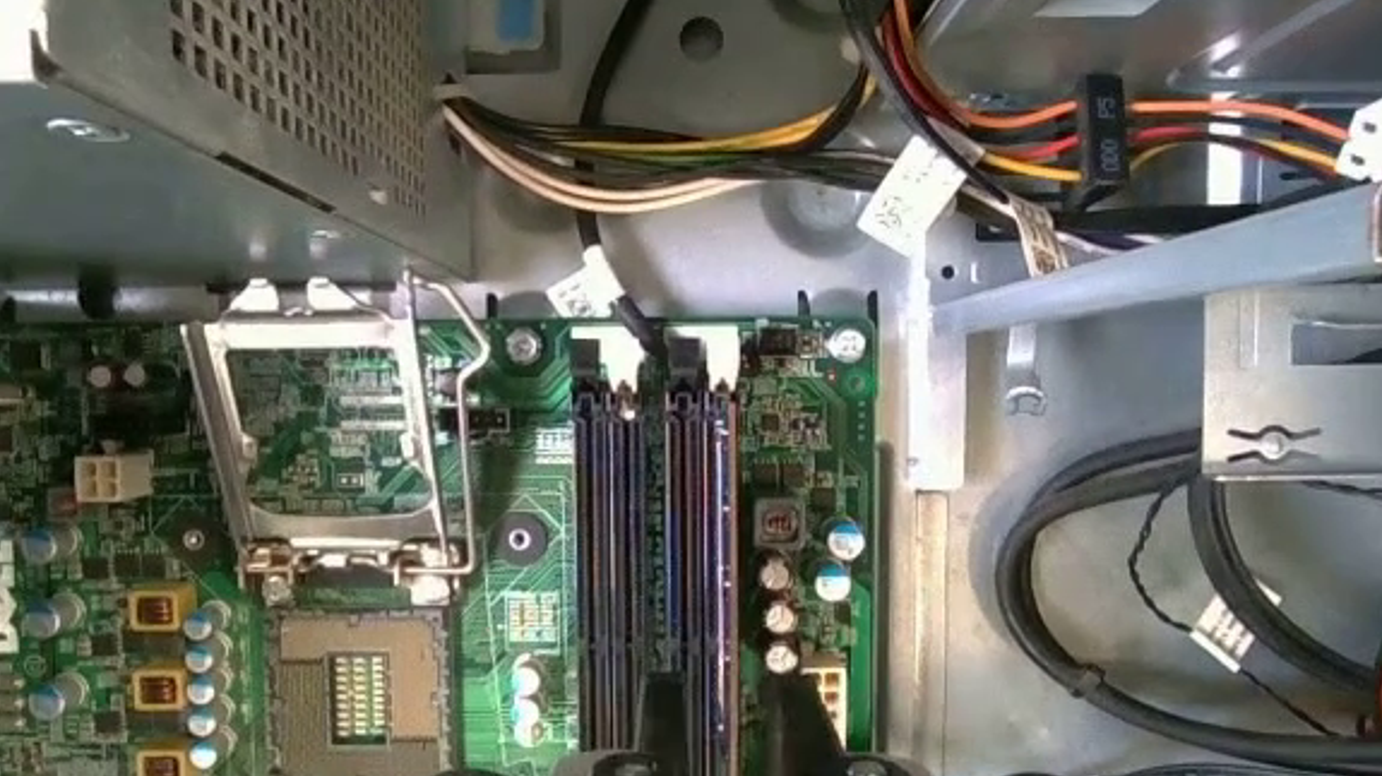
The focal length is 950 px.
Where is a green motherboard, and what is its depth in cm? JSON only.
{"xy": [39, 582], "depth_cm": 21.8}
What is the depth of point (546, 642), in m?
0.219
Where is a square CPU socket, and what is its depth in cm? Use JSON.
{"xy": [364, 688], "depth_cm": 21.9}
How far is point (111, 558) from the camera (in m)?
0.217
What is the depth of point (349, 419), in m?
0.215
